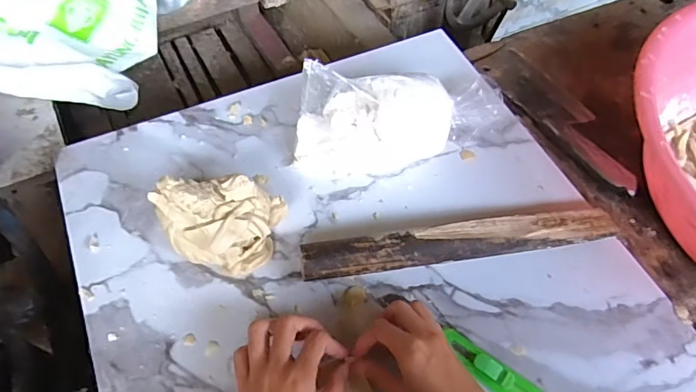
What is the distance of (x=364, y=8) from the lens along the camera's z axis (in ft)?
3.27

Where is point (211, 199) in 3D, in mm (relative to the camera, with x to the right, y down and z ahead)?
(-122, 3, 430)

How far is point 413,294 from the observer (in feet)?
1.47

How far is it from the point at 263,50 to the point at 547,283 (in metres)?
0.85

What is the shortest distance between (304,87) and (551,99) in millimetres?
321

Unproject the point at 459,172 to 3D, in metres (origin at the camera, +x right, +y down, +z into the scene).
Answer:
(0.122, -0.026, 0.520)

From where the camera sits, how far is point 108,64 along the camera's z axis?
31.19 inches

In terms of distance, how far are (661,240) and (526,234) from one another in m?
0.16

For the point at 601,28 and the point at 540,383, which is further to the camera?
the point at 601,28

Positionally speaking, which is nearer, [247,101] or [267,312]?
[267,312]

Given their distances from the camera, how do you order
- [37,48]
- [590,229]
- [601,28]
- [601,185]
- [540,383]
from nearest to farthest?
[540,383], [590,229], [601,185], [601,28], [37,48]

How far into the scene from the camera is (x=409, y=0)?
95.6 centimetres

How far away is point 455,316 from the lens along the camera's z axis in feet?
1.44

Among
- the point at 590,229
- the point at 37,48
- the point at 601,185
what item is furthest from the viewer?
the point at 37,48

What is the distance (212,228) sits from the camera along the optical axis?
417mm

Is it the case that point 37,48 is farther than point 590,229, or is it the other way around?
point 37,48

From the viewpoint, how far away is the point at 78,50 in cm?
78.8

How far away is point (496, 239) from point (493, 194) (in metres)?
0.07

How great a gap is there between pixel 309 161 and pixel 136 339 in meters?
0.24

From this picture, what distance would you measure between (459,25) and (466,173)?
576mm

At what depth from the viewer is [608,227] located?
46.2 cm

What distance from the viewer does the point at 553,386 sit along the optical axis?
41.1 cm

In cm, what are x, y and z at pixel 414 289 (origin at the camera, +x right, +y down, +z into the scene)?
(6.2, 8.8, 45.0)
